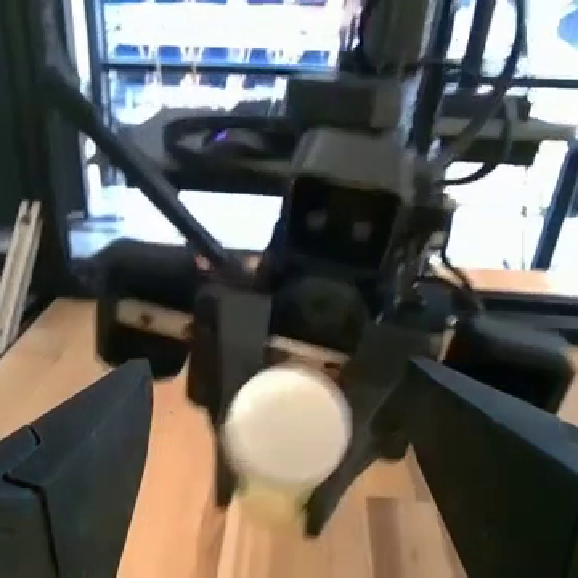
How wide is the white cap where the fingers would close on it?
a) 2.7 centimetres
b) 1.4 centimetres
a
Estimate the distance between the camera and the white cap.
a) 5.3 centimetres
b) 11.1 centimetres
b
